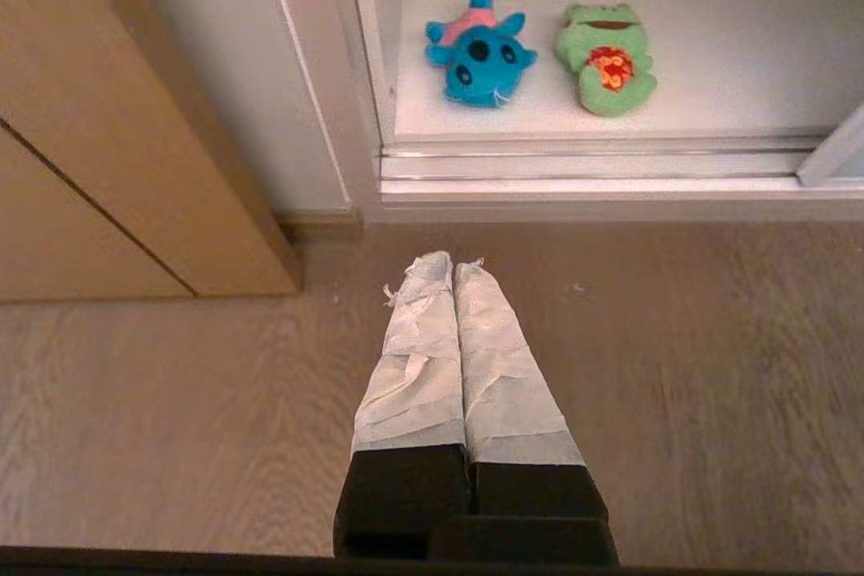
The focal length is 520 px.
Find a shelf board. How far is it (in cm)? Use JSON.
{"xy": [769, 65], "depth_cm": 75.1}
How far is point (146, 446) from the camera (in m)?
0.687
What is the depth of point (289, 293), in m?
0.738
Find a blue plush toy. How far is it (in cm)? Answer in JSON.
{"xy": [474, 46], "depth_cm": 72.0}
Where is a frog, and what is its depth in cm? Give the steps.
Pixel: (602, 38)
Endpoints: (574, 72), (646, 35)
Span in pixels = √((646 - 574)² + (72 - 35)²) = 81 px
True span ≈ 10.9 cm
Distance from the camera = focal length × true span / span in pixels = 520 × 10.9 / 81 = 70.0 cm
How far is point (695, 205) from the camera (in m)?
0.728
